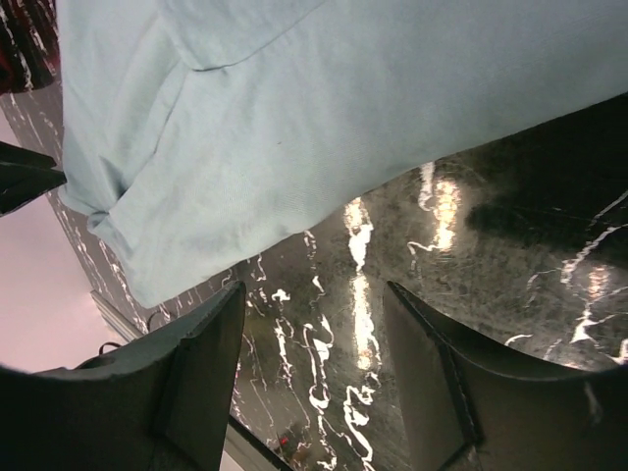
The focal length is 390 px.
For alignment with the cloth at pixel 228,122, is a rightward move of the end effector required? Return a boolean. false
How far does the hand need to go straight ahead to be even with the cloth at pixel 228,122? ~11.1 cm
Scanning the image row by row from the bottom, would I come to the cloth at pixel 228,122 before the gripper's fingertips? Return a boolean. false
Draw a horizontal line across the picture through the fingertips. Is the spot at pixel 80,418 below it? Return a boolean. true
